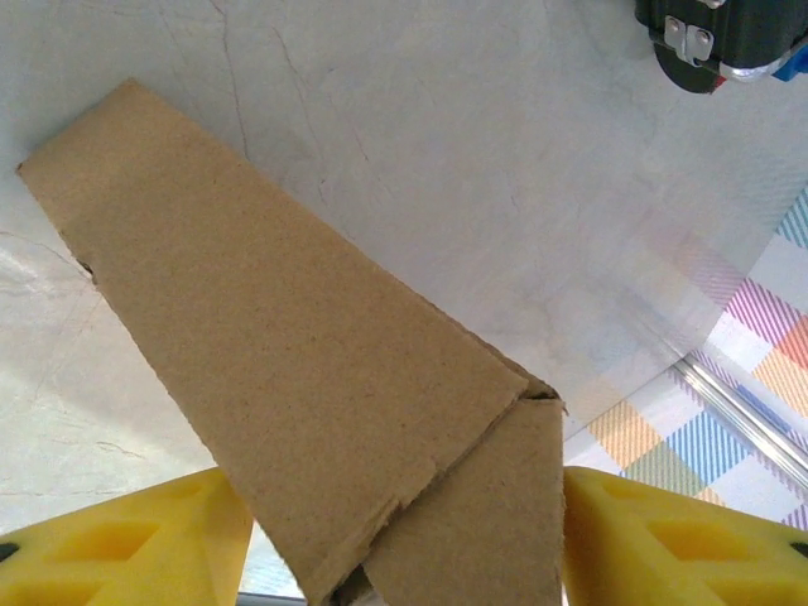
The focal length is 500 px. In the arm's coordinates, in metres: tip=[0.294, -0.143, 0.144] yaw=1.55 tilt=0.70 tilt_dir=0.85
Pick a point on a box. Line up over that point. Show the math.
Box: pixel (388, 447)
Spot straight below the gripper: (187, 160)
Offset right in the picture ≈ -0.003 m
Offset up in the picture ≈ 0.027 m (as if seen from straight overhead; perspective puts the point's pixel below the landing spot)
Picture right, in the arm's axes = (cos(yaw), sin(yaw)) = (cos(1.55), sin(1.55)) = (0.021, 1.000)
Picture up, in the arm's axes = (-sin(yaw), cos(yaw)) = (-1.000, 0.021)
Move = offset right × picture right + offset up × picture up = -0.003 × (0.021, 1.000) + 0.027 × (-1.000, 0.021) = (-0.027, -0.002) m
New position = tip + move = (0.294, -0.143) + (-0.027, -0.002) = (0.267, -0.145) m
Length of the move = √((-0.027)² + (-0.002)²) = 0.027 m
Lined up before the move (within 0.02 m)? 0.027 ≥ 0.02, so no
